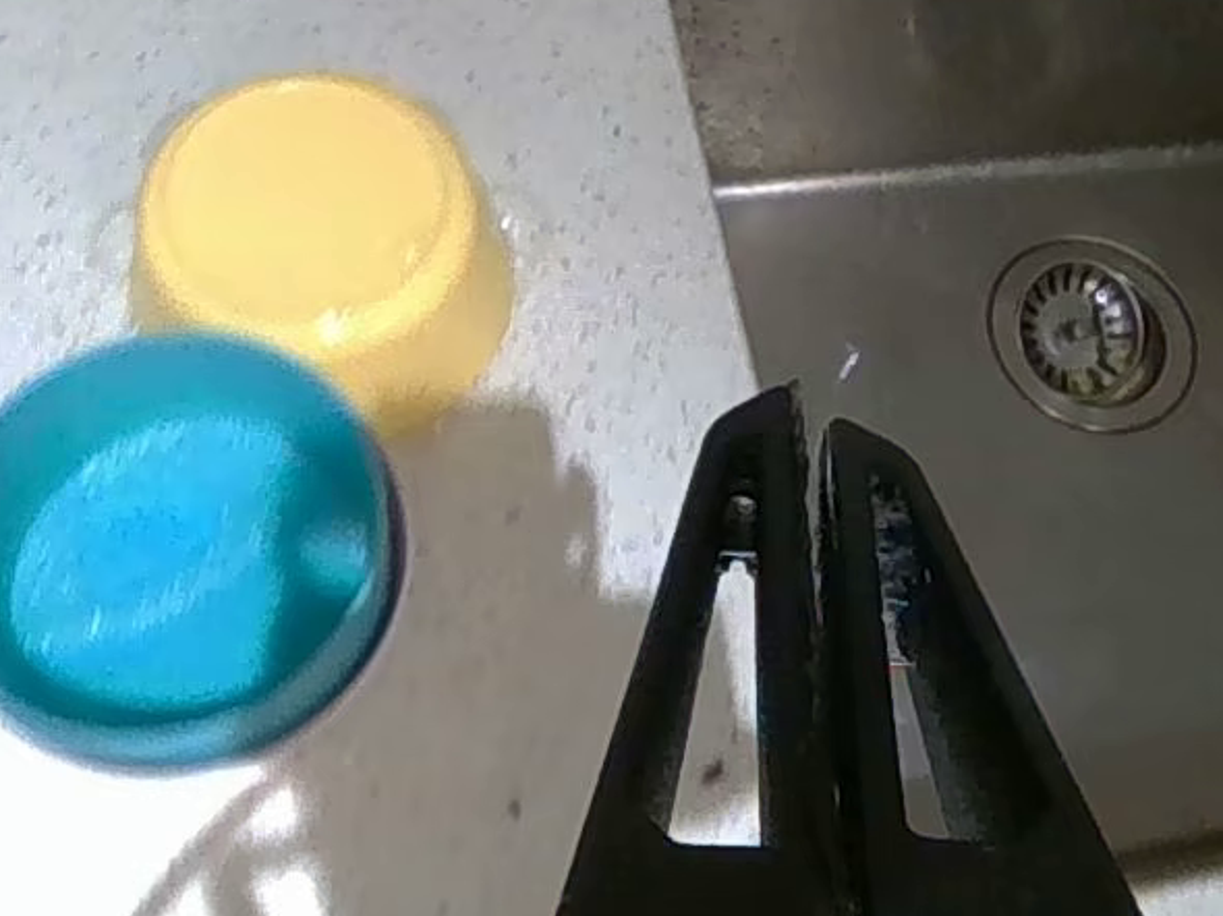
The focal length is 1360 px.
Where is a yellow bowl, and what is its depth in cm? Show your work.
Pixel: (318, 237)
Edges: (153, 158), (508, 314)
Size in the image = √((508 − 153)² + (314 − 158)²) = 388 px
Physical size ≈ 11.1 cm
Depth = focal length × physical size / size in the image = 1360 × 11.1 / 388 = 38.9 cm
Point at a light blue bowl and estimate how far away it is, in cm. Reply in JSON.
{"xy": [160, 548], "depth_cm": 38.1}
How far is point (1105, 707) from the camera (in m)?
0.665
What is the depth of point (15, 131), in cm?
43.9
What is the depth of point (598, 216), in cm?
46.1
